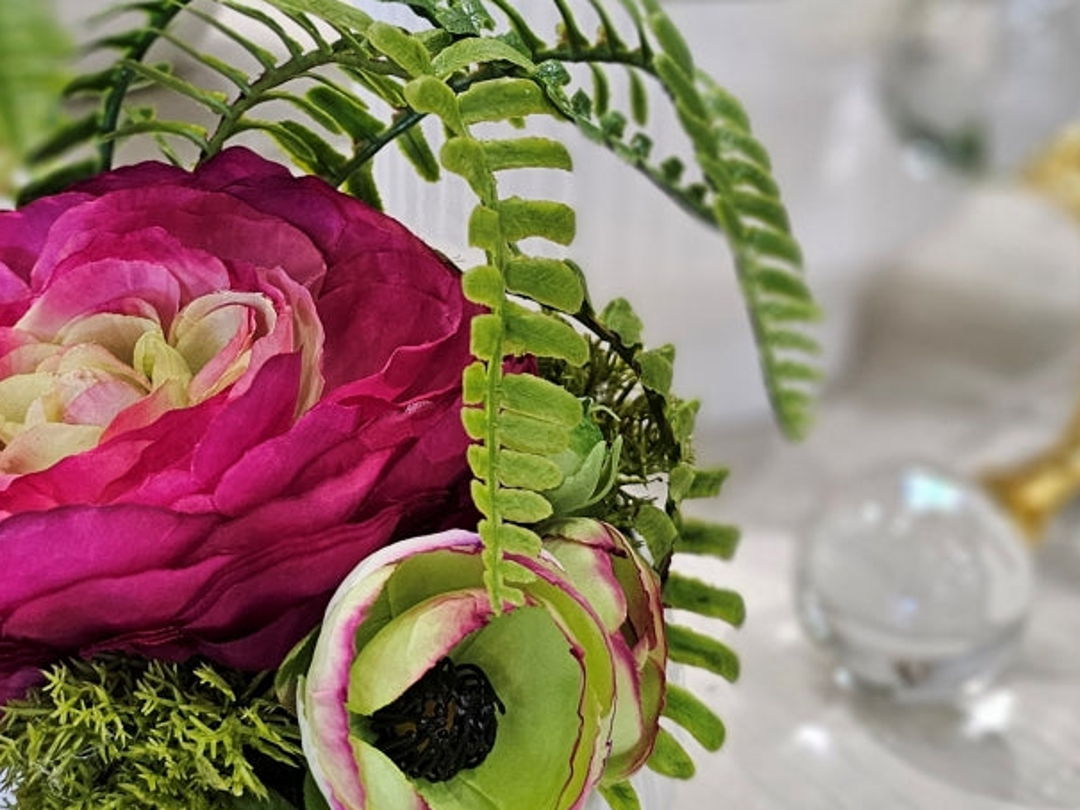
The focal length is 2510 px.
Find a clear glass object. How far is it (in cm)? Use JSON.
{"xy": [914, 584], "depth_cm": 43.8}
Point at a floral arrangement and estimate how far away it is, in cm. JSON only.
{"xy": [268, 461], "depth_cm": 31.4}
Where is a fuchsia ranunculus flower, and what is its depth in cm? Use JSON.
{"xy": [83, 448], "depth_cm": 32.7}
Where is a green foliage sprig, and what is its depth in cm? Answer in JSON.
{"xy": [131, 773], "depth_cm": 32.3}
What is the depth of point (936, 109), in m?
0.525
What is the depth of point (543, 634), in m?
0.309
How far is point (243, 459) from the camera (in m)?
0.314
